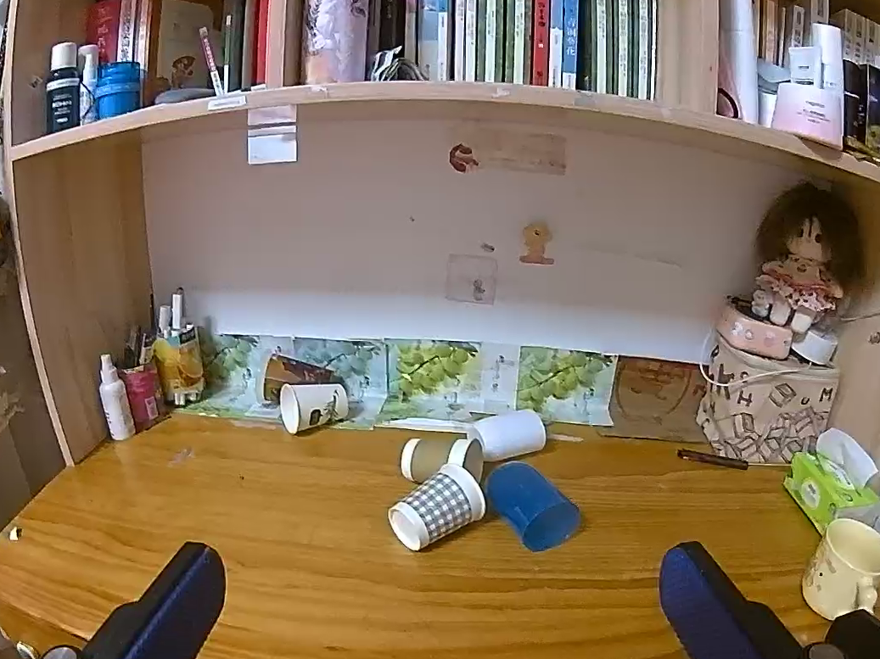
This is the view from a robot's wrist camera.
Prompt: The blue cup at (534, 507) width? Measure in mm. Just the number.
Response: 65

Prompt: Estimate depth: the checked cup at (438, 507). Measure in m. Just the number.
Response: 0.530

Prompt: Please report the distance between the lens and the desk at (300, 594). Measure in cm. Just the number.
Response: 47.8

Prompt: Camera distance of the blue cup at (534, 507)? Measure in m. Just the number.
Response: 0.532

